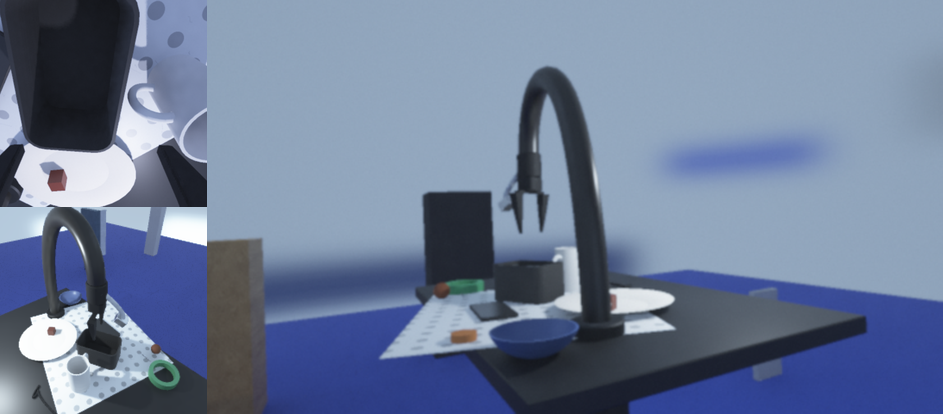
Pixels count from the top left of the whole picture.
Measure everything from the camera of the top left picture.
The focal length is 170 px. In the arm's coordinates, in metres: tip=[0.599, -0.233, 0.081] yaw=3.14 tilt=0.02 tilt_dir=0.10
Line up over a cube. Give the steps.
Cube: at (57, 180)
Where the gripper would land: (93, 59)
Gap right in the image ~ -0.067 m
Gap up in the image ~ -0.225 m
Image right, in the arm's axes = (cos(yaw), sin(yaw)) = (cos(3.14), sin(3.14)) = (-1.000, 0.002)
Image up, in the arm's axes = (-sin(yaw), cos(yaw)) = (-0.002, -1.000)
Move = gap right * image right + gap up * image up = -0.067 * (-1.000, 0.002) + (-0.225) * (-0.002, -1.000) = (0.067, 0.225) m
Target = tip + move = (0.599, -0.233) + (0.067, 0.225) = (0.666, -0.008) m
Length of the move = sqrt(0.067**2 + 0.225**2) = 0.235 m
Already lined up (within 0.02 m)? 0.235 >= 0.02, so no
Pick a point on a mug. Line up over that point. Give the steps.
Mug: at (196, 95)
Where the gripper would land: (93, 59)
Gap right in the image ~ 0.087 m
Gap up in the image ~ -0.003 m
Image right, in the arm's axes = (cos(yaw), sin(yaw)) = (cos(3.14), sin(3.14)) = (-1.000, 0.002)
Image up, in the arm's axes = (-sin(yaw), cos(yaw)) = (-0.002, -1.000)
Move = gap right * image right + gap up * image up = 0.087 * (-1.000, 0.002) + (-0.003) * (-0.002, -1.000) = (-0.087, 0.003) m
Target = tip + move = (0.599, -0.233) + (-0.087, 0.003) = (0.512, -0.230) m
Length of the move = sqrt((-0.087)**2 + 0.003**2) = 0.087 m
Already lined up (within 0.02 m)? 0.087 >= 0.02, so no
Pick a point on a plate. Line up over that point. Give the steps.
Plate: at (82, 175)
Where the gripper would land: (93, 59)
Gap right in the image ~ -0.022 m
Gap up in the image ~ -0.242 m
Image right, in the arm's axes = (cos(yaw), sin(yaw)) = (cos(3.14), sin(3.14)) = (-1.000, 0.002)
Image up, in the arm's axes = (-sin(yaw), cos(yaw)) = (-0.002, -1.000)
Move = gap right * image right + gap up * image up = -0.022 * (-1.000, 0.002) + (-0.242) * (-0.002, -1.000) = (0.022, 0.242) m
Target = tip + move = (0.599, -0.233) + (0.022, 0.242) = (0.621, 0.009) m
Length of the move = sqrt(0.022**2 + 0.242**2) = 0.243 m
Already lined up (within 0.02 m)? 0.243 >= 0.02, so no
